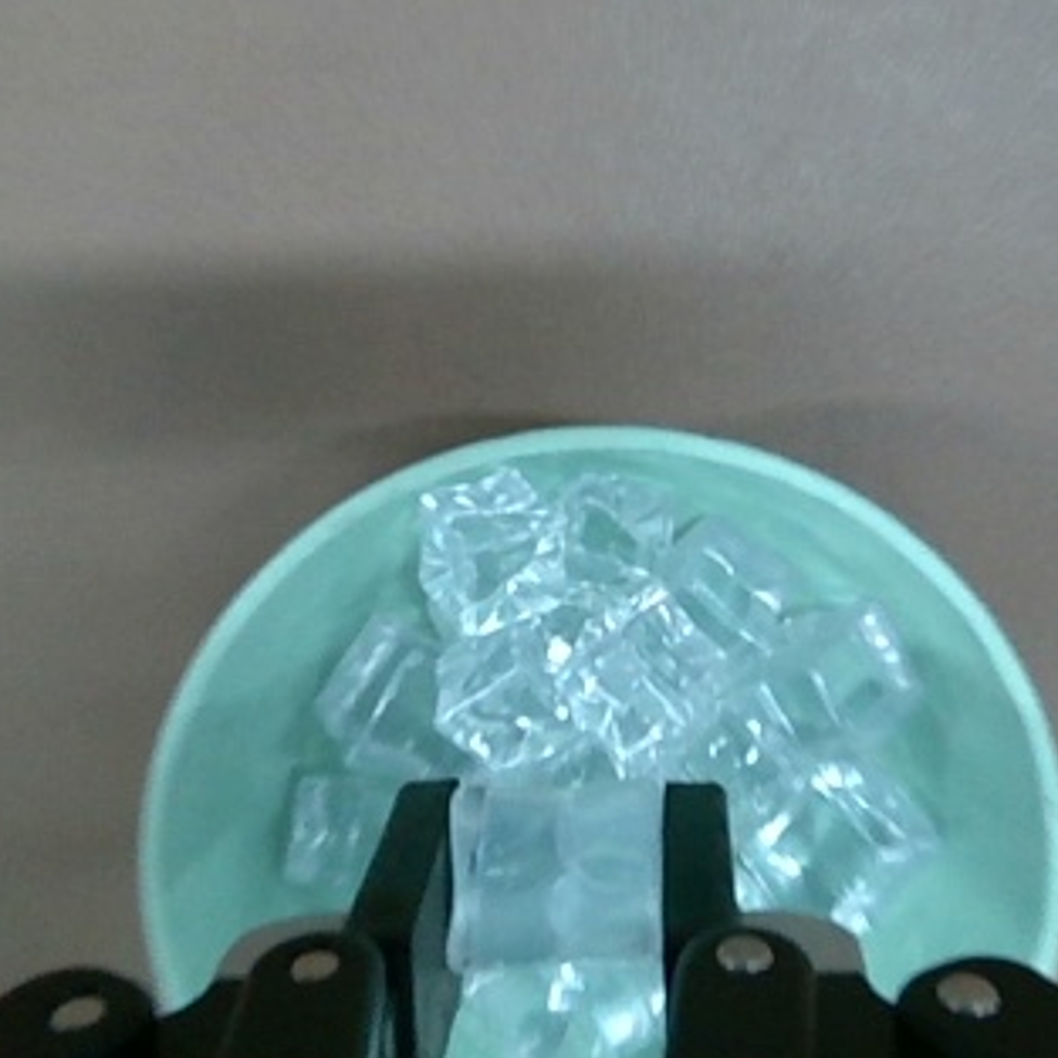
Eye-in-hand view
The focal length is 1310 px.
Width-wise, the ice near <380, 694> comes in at two centimetres.
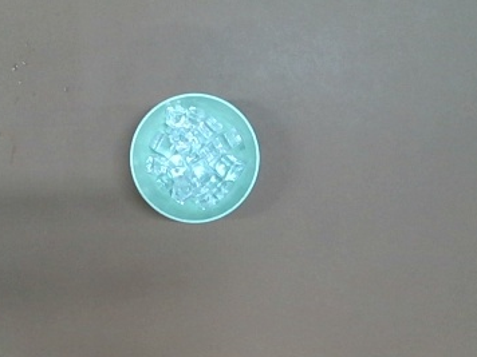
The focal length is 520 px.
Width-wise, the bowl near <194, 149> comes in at thirteen centimetres.
